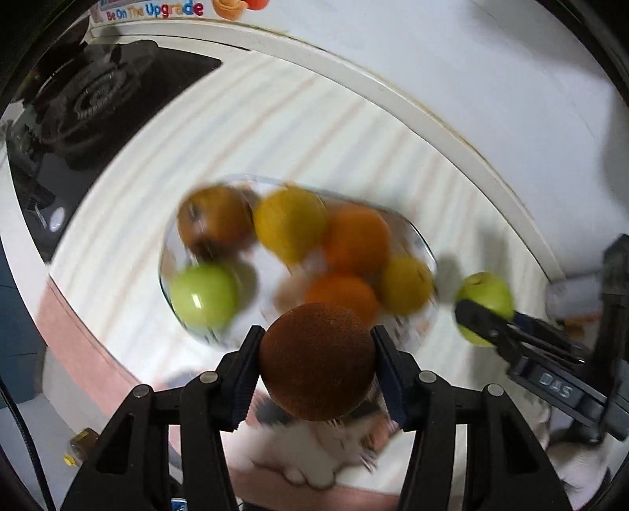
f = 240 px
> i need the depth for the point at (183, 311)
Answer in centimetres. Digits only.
16.1
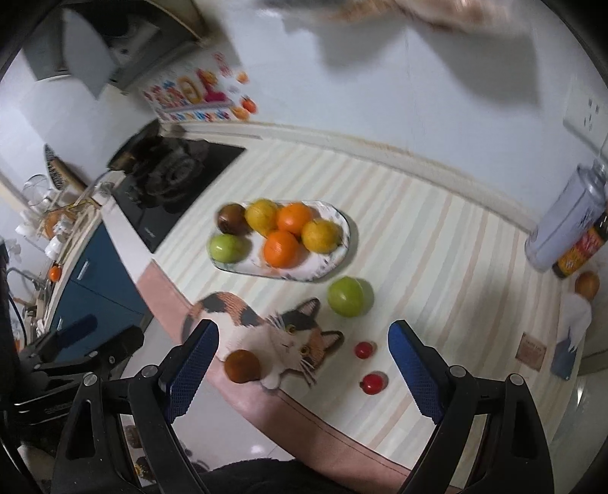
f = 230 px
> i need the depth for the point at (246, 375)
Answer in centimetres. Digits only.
30.3
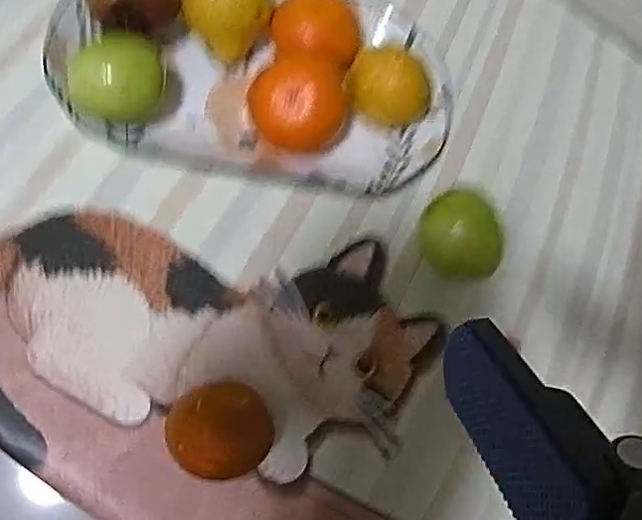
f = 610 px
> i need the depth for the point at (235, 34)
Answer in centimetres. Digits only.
36.2
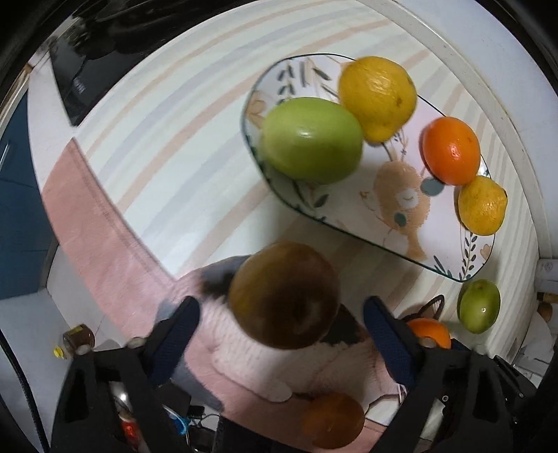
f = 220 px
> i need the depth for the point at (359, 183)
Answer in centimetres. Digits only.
15.3
